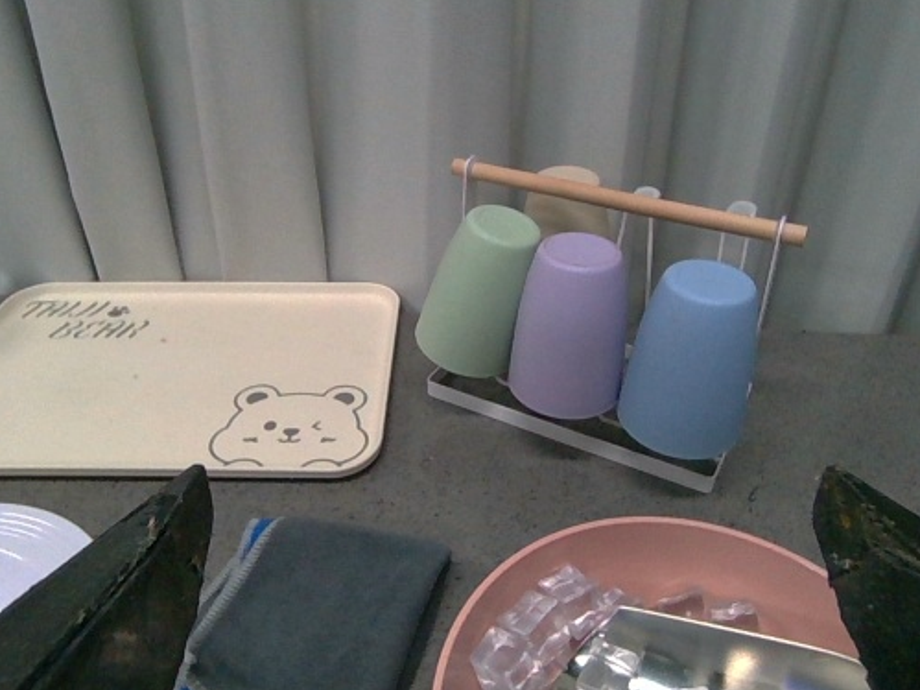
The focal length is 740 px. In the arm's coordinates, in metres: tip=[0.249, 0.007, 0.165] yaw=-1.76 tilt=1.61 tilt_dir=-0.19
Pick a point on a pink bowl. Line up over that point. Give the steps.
Pink bowl: pixel (638, 521)
Going straight down, the gripper lands: below the picture
Offset right in the picture ≈ 0.079 m
Offset up in the picture ≈ 0.181 m
Picture right, in the arm's axes = (cos(yaw), sin(yaw)) = (cos(-1.76), sin(-1.76)) = (-0.188, -0.982)
Picture up, in the arm's axes = (-sin(yaw), cos(yaw)) = (0.982, -0.188)
Move = offset right · picture right + offset up · picture up = 0.079 · (-0.188, -0.982) + 0.181 · (0.982, -0.188) = (0.163, -0.112) m
New position = tip + move = (0.249, 0.007) + (0.163, -0.112) = (0.412, -0.105) m
Distance to move = √(0.163² + (-0.112)²) = 0.198 m
Lined up before the move (within 0.02 m)? 0.198 ≥ 0.02, so no
